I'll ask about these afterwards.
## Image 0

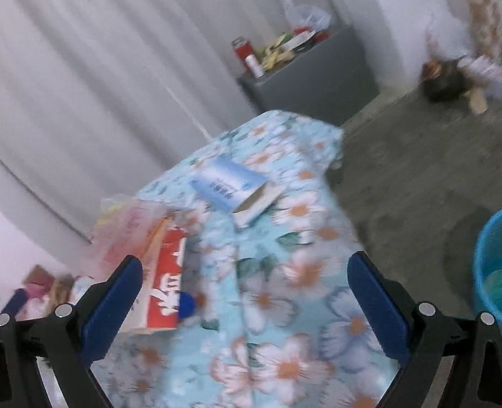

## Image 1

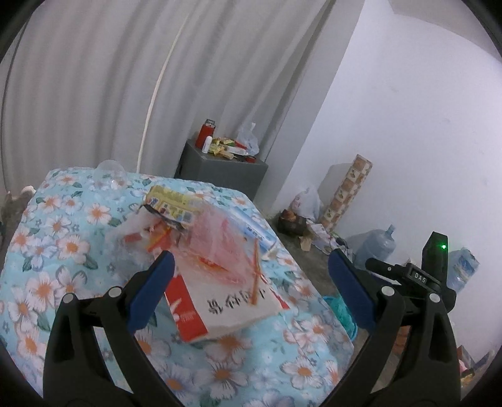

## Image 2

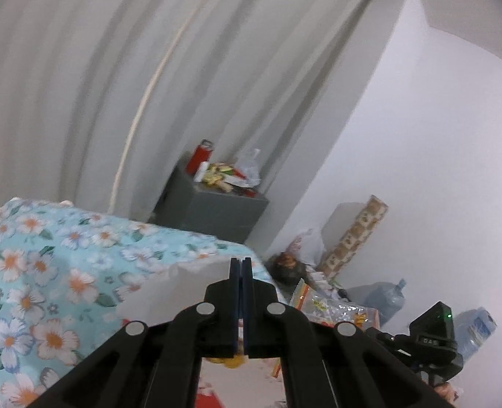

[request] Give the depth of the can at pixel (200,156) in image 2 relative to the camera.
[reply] 110.1 centimeters.
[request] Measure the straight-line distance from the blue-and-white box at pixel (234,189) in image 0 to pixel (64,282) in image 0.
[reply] 134.9 centimeters.
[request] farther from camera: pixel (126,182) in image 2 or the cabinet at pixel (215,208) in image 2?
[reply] The cabinet at pixel (215,208) in image 2.
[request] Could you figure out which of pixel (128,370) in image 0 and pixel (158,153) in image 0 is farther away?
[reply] Pixel (158,153) in image 0.
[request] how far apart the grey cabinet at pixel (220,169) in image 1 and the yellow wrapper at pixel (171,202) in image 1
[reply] 88.2 centimeters.
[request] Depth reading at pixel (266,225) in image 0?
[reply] 31.2 centimeters.
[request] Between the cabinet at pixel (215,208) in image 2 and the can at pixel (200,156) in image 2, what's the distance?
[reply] 27.0 centimeters.
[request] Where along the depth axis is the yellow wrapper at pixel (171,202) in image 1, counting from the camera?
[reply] 26.2 centimeters.
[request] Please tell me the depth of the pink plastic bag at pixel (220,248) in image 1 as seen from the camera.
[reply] 23.2 centimeters.
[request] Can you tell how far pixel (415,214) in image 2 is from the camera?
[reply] 133.7 centimeters.
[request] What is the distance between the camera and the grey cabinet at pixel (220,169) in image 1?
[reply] 112.2 centimeters.
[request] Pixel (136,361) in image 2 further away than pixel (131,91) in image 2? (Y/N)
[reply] N.
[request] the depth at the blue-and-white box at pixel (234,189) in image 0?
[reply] 33.9 centimeters.
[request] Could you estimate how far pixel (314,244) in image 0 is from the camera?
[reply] 25.6 centimeters.
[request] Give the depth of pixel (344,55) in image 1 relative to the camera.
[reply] 98.5 centimeters.
